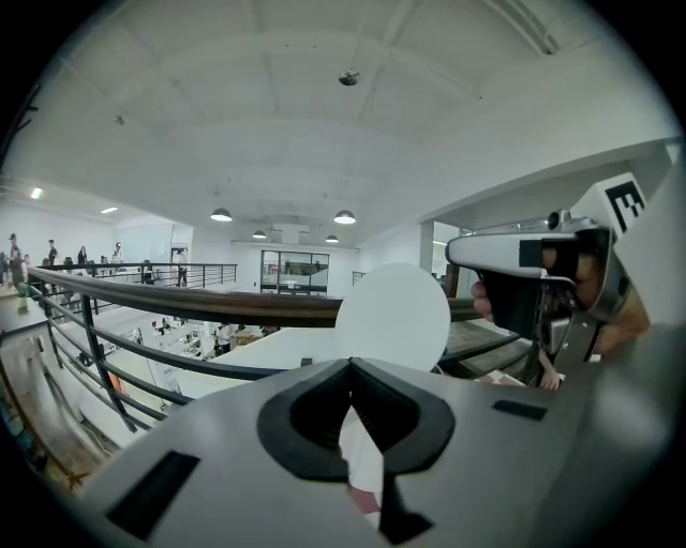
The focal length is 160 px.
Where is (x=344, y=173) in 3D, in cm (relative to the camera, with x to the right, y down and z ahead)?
(-2.1, -242.5, 344.5)

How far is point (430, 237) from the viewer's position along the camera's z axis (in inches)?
122.74

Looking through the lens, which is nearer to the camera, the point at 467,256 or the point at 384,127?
the point at 467,256

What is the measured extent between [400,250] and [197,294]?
3.871 metres

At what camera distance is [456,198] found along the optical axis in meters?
1.868

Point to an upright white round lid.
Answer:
(391, 316)

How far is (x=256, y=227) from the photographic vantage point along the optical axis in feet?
17.728

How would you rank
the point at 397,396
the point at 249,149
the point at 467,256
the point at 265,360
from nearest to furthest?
the point at 397,396 < the point at 467,256 < the point at 265,360 < the point at 249,149

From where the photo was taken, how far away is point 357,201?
15.018 feet

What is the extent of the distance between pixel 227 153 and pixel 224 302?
3999mm

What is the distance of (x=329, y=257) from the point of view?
6.136 meters

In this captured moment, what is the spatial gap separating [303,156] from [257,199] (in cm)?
221.2

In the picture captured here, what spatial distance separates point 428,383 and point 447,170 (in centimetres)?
288.6

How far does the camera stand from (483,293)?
0.123 m

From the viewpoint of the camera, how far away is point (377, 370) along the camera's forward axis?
0.287 ft

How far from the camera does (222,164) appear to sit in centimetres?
267.2

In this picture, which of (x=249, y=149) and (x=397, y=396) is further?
(x=249, y=149)

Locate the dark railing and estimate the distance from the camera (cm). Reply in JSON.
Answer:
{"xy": [213, 304], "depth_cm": 33.2}

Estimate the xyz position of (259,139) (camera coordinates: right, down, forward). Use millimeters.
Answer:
(-1619, -2598, 2310)
